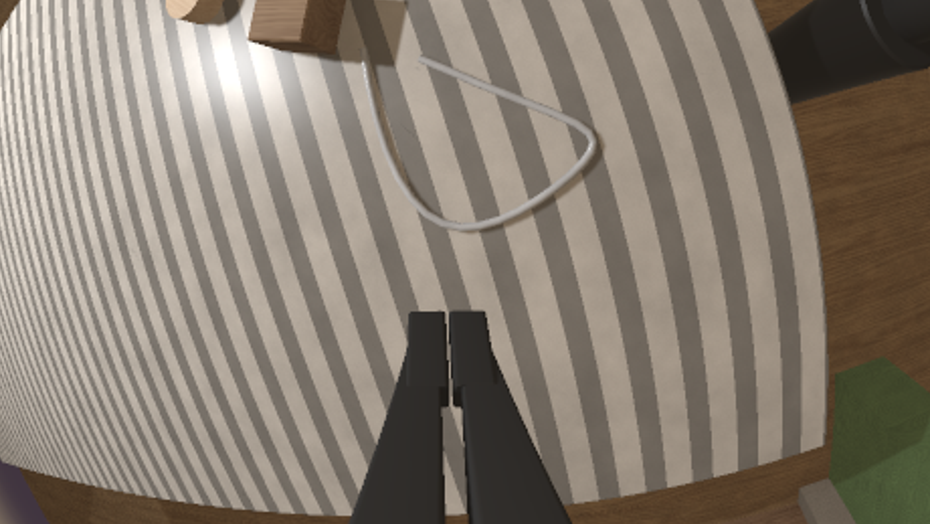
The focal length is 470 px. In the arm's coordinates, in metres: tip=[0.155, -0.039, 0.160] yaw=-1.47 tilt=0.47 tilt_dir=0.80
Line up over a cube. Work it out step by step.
Cube: at (298, 15)
Going straight down, the gripper lands at: (524, 232)
Error right in the picture ≈ -0.148 m
Error up in the picture ≈ 0.159 m
Picture right, in the arm's axes = (cos(yaw), sin(yaw)) = (cos(-1.47), sin(-1.47)) = (0.101, -0.995)
Picture up, in the arm's axes = (-sin(yaw), cos(yaw)) = (0.995, 0.101)
Move = error right × picture right + error up × picture up = -0.148 × (0.101, -0.995) + 0.159 × (0.995, 0.101) = (0.143, 0.163) m
New position = tip + move = (0.155, -0.039) + (0.143, 0.163) = (0.298, 0.124) m
Distance to move = √(0.143² + 0.163²) = 0.217 m
Lined up before moving (within 0.02 m)? 0.217 ≥ 0.02, so no
